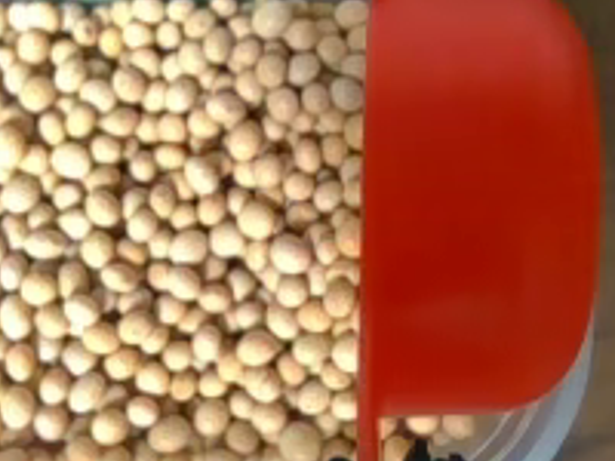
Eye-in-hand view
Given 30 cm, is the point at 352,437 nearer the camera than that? Yes
